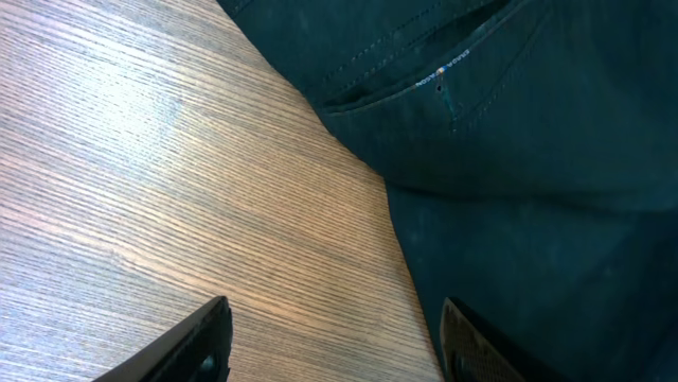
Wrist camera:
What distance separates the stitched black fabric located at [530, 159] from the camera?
16.1 cm

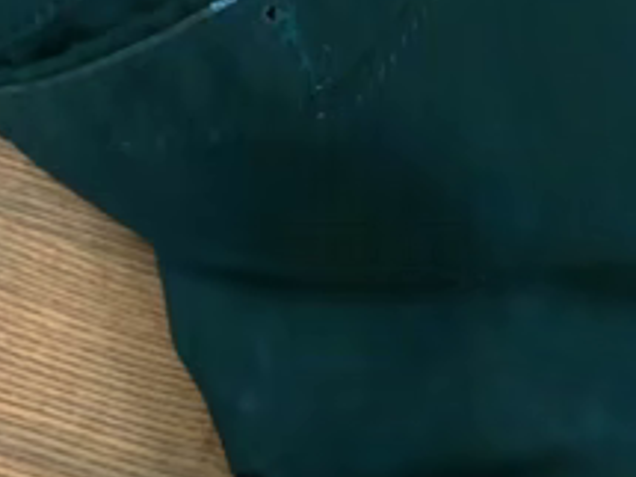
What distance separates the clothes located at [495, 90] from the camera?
17.5 cm

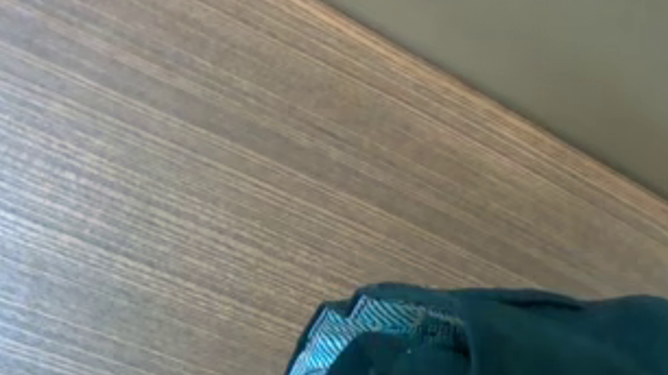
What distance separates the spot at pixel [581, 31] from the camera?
33.7 cm

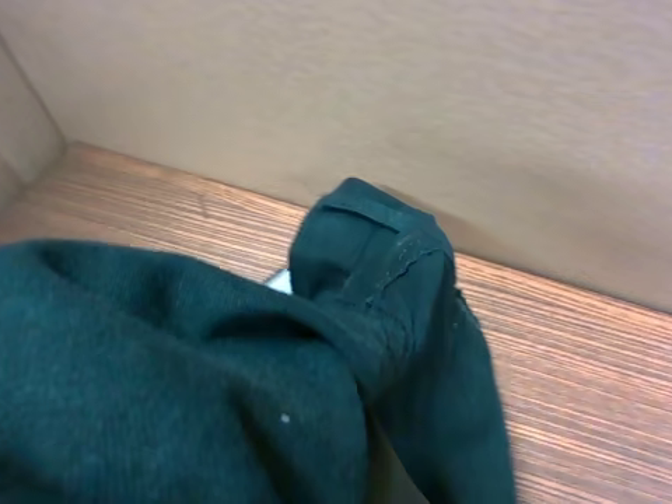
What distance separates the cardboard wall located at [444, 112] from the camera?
20.9 cm

